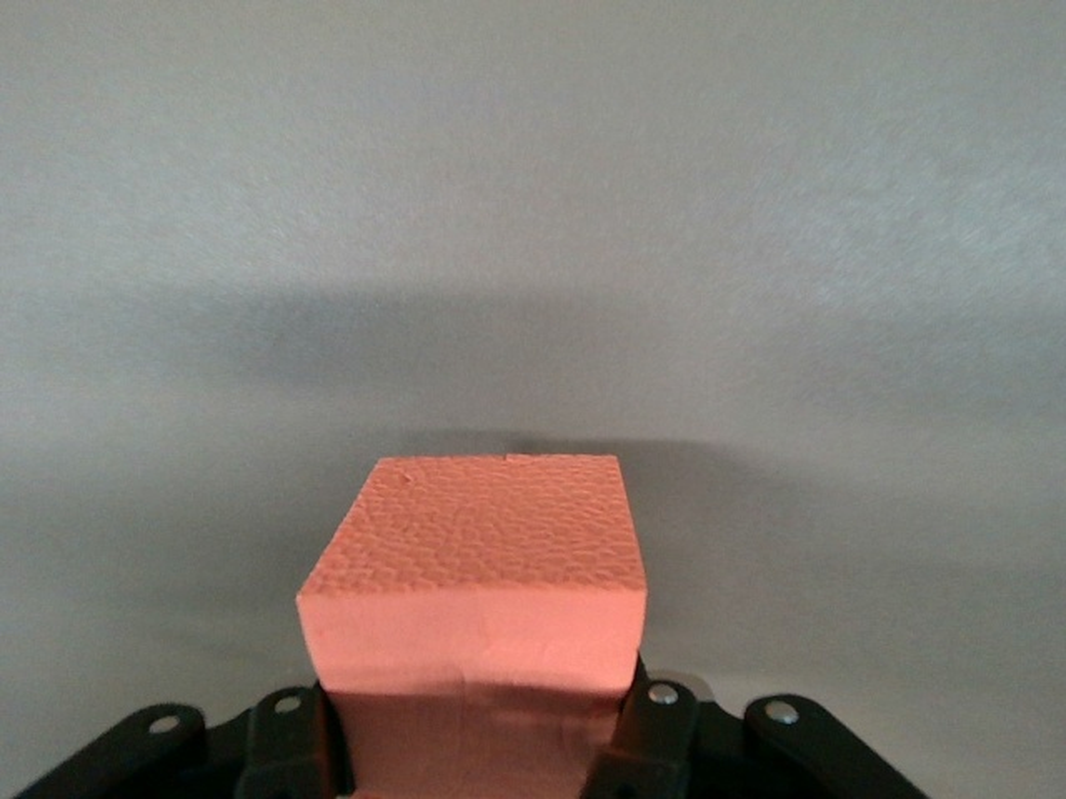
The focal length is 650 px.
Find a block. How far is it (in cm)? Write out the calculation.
Pixel: (472, 600)
Endpoints: (302, 627), (642, 627)
Size in pixels = 642 - 302 = 340 px
True size ≈ 5.9 cm
Depth = focal length · true size / size in pixels = 650 · 5.9 / 340 = 11.3 cm
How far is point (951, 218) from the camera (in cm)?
17.4
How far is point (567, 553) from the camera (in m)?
0.121
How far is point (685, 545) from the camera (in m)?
0.202
